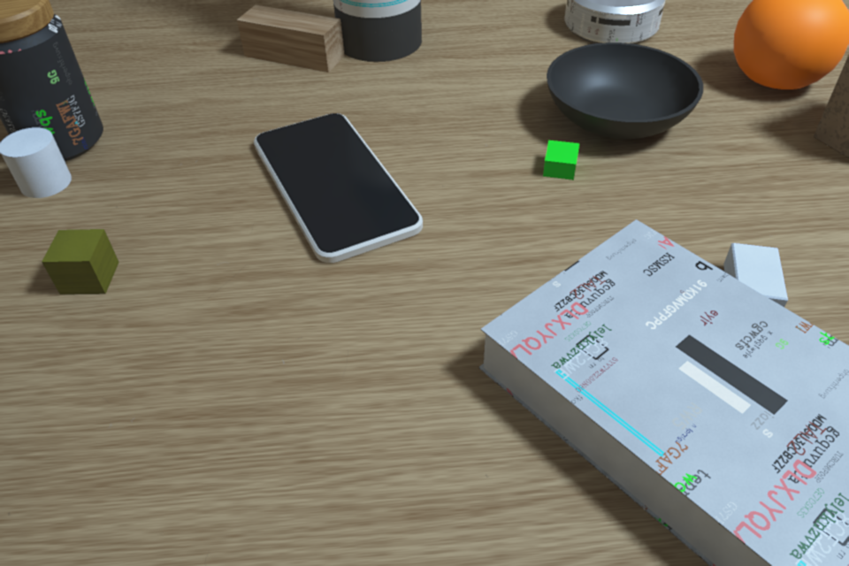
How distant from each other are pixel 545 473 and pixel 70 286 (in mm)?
296

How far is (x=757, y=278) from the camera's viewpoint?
1.330 feet

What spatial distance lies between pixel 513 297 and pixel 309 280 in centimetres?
12.3

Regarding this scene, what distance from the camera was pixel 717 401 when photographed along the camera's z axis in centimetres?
33.2

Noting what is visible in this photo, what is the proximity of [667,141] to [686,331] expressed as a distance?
0.719 ft

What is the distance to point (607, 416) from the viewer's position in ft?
1.074

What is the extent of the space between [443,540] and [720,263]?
24.5 centimetres

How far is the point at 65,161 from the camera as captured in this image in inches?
20.90

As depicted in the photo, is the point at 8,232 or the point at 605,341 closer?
the point at 605,341

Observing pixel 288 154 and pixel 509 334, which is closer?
pixel 509 334

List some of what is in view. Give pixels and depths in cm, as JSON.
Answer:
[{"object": "cylinder", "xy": [35, 162], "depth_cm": 48.3}, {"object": "bowl", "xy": [623, 88], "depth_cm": 57.3}]

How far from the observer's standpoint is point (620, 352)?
0.353 m

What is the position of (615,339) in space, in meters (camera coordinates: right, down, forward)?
(0.095, 0.028, 0.359)

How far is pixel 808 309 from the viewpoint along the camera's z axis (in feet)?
1.357

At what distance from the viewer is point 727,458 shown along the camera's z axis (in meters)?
0.311

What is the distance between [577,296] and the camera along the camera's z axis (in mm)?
380

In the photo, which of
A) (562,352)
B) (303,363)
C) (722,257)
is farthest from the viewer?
(722,257)

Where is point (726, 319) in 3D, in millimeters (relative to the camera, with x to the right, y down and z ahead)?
(154, 19, 367)
